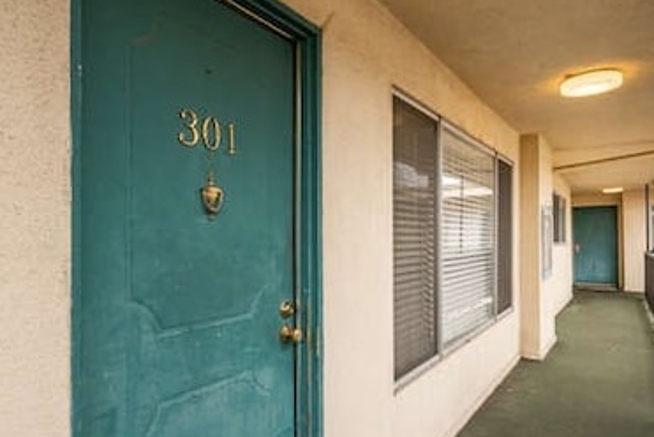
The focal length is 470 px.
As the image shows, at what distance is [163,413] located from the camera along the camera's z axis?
4.12 ft

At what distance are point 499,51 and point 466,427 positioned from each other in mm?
2542

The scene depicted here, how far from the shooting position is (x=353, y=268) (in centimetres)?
205

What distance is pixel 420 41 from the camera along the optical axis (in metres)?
2.88

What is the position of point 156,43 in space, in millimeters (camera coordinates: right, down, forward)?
(-477, -481, 1267)

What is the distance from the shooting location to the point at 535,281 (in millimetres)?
5444

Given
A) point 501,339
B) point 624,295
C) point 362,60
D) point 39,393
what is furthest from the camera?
point 624,295

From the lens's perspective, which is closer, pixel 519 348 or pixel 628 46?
pixel 628 46

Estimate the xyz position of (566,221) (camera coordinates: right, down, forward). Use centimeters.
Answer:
(497, 9, 1046)

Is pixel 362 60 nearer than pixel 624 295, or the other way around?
pixel 362 60

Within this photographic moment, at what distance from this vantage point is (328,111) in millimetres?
1912

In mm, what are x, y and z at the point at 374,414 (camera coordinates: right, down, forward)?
(212, 926, 2190)

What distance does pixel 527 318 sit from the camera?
17.8 feet

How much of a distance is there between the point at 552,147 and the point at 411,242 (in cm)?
449

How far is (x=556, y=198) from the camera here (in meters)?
8.78

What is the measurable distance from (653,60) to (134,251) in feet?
11.8

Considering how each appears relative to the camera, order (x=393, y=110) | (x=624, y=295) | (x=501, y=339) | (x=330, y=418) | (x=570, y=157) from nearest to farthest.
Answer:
(x=330, y=418) < (x=393, y=110) < (x=501, y=339) < (x=570, y=157) < (x=624, y=295)

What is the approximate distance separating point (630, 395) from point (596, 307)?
590 centimetres

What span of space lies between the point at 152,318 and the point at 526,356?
509 centimetres

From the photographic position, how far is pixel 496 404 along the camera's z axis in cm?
389

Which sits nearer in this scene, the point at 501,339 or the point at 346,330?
the point at 346,330

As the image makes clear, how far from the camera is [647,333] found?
6907 millimetres

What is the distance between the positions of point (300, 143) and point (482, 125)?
8.98ft
